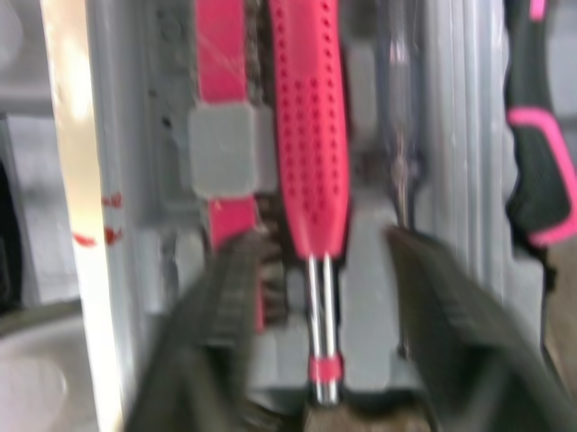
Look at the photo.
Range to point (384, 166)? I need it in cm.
11.8
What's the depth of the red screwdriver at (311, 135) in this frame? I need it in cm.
11.0
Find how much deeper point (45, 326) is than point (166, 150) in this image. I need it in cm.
11.0
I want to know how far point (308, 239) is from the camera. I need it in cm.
11.4
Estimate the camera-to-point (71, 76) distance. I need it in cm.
12.1
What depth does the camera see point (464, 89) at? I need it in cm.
10.7
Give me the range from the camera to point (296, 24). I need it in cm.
11.0
